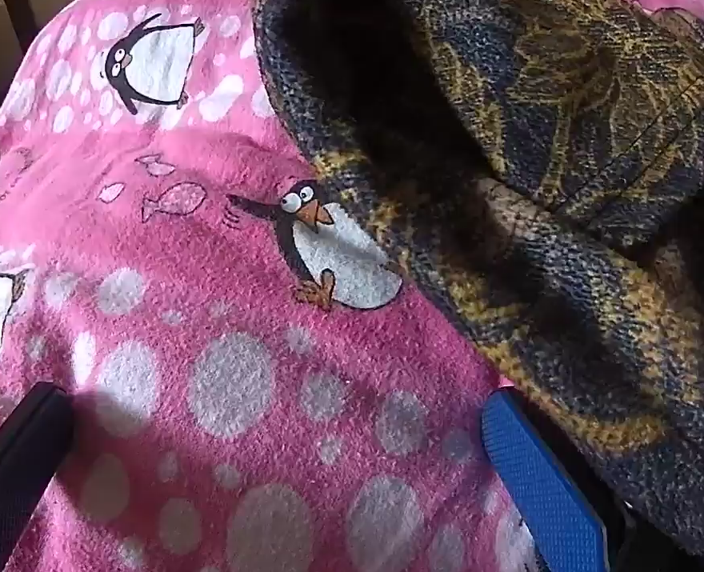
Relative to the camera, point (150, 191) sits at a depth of 13 cm.
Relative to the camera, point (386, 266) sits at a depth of 13 cm.
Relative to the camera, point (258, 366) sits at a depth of 11 cm.
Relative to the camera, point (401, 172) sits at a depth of 9 cm.
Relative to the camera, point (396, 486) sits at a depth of 10 cm.
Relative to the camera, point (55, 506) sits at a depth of 8 cm.
